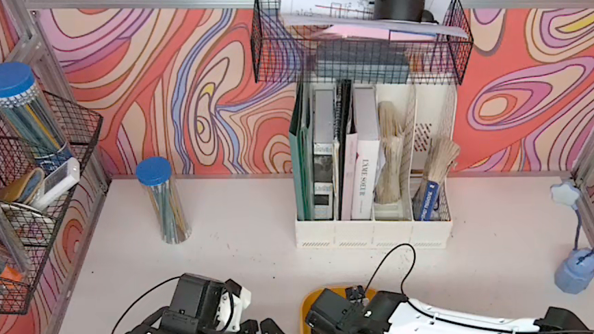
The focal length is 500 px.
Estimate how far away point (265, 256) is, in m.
1.089
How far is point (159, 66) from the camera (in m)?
1.038
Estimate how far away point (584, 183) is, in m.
1.260
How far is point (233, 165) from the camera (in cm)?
124.7
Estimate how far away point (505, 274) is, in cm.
105.6
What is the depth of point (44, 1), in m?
0.903
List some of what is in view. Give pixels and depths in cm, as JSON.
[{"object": "green folder", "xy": [302, 139], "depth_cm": 88.5}, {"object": "black tape roll", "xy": [388, 7], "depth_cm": 84.2}, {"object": "blue lid tube in basket", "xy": [12, 87], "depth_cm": 70.4}, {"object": "white file organizer", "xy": [373, 164], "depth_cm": 96.4}]
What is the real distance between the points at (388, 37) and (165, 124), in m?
0.579
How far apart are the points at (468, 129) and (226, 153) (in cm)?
57.9
